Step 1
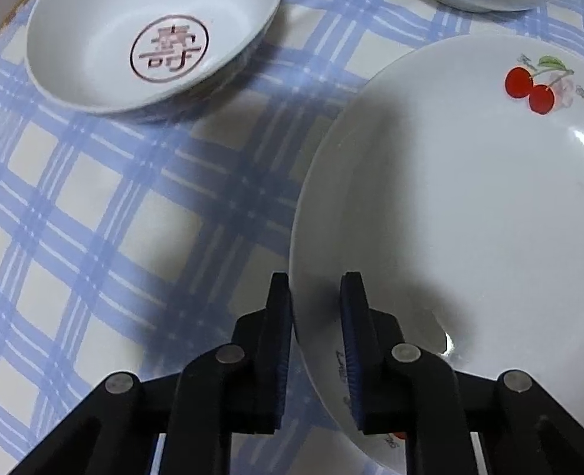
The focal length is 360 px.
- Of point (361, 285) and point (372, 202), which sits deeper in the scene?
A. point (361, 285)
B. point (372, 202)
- B
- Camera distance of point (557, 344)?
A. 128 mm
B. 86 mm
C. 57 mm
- A
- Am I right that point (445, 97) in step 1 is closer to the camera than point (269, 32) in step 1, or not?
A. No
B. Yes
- B
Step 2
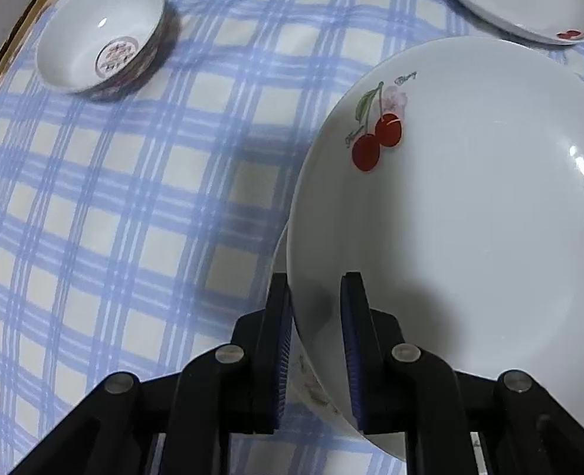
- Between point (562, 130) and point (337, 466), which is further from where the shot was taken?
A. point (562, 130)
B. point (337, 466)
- B
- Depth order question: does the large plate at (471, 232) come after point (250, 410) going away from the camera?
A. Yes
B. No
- A
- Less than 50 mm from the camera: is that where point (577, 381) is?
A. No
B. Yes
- A
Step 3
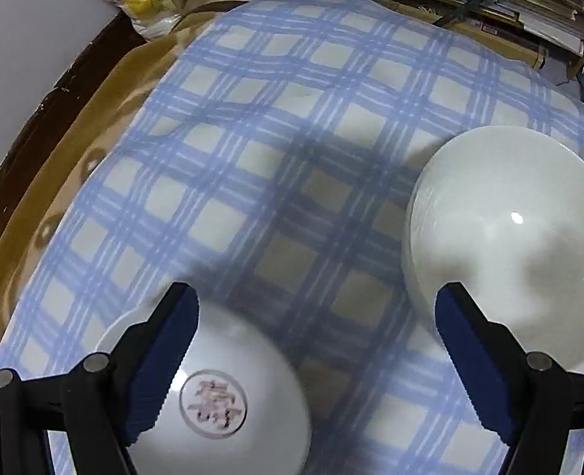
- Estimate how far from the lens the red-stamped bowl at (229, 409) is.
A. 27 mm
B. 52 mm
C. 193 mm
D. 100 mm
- C
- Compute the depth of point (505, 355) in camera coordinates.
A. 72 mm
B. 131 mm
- A
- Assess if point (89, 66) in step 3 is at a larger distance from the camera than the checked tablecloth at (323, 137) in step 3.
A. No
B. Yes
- B
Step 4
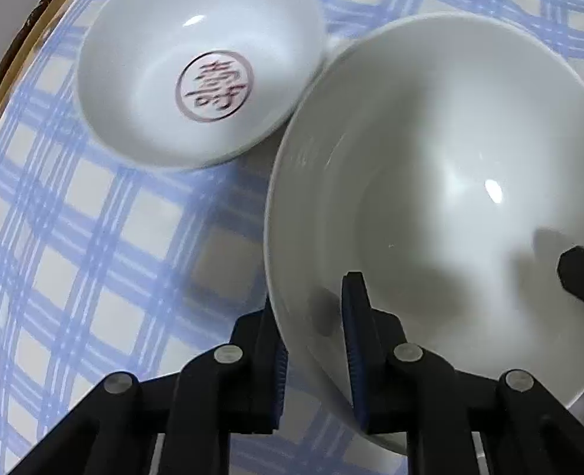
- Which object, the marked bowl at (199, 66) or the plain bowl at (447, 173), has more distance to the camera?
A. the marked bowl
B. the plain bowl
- A
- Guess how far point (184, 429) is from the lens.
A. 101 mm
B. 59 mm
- B
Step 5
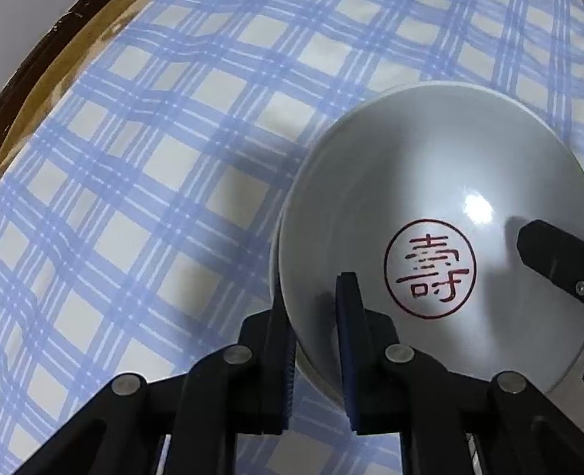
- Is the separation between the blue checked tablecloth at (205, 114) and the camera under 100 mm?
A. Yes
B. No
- B
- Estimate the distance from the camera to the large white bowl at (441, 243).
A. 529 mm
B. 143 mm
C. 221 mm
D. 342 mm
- B
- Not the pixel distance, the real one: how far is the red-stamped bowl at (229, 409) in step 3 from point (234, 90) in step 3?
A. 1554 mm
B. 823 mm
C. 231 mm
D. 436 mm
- C
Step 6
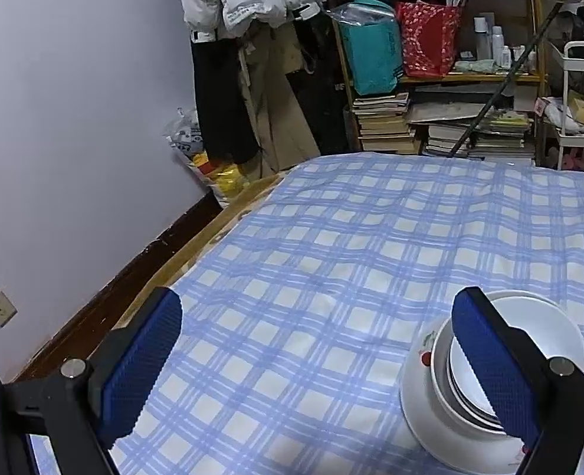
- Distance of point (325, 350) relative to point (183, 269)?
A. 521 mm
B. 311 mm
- B
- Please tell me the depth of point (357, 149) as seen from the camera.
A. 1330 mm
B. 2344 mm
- A
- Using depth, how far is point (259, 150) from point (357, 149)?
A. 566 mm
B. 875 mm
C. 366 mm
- C
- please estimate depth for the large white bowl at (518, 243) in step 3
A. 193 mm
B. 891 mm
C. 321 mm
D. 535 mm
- A
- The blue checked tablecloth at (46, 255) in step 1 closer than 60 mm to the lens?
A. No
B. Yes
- A
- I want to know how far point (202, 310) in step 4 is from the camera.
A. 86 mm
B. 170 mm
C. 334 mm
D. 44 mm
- B
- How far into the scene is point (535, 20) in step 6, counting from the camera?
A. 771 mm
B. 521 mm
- A
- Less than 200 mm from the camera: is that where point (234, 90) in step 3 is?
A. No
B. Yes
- A
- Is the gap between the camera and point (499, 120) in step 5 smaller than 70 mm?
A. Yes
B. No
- B
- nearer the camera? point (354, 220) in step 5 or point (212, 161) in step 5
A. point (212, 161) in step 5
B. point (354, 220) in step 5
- B
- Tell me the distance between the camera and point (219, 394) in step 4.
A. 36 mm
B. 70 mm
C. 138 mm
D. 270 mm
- B
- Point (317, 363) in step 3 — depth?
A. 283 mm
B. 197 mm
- B
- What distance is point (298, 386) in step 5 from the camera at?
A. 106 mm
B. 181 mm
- B
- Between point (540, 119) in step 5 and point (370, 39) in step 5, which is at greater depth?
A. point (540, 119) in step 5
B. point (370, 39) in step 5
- B
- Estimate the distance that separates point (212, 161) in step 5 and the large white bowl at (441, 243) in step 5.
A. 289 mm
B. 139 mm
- B
